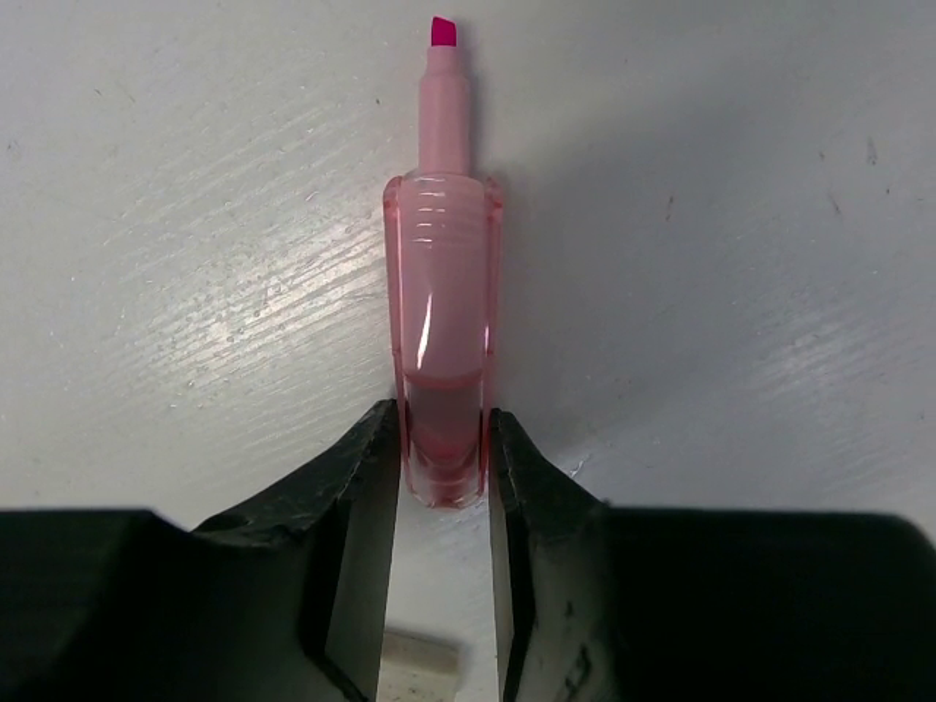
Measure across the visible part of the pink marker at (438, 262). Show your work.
Physical span ≈ 2.6 cm
Edge pixels: (388, 262), (497, 262)
Apparent span = 497 - 388 = 109 px
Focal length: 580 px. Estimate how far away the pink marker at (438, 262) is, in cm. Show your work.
Distance = focal length × physical span / apparent span = 580 × 2.6 / 109 = 13.8 cm
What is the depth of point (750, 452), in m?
0.15
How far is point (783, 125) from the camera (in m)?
0.13
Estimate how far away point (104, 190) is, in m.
0.14
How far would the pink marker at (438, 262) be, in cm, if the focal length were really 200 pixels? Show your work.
Distance = focal length × physical span / apparent span = 200 × 2.6 / 109 = 4.8 cm
